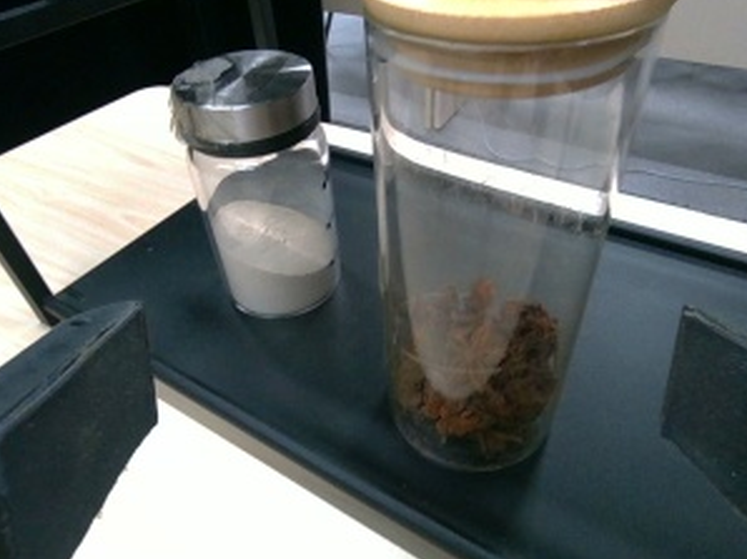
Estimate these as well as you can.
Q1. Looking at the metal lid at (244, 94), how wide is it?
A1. 53 mm

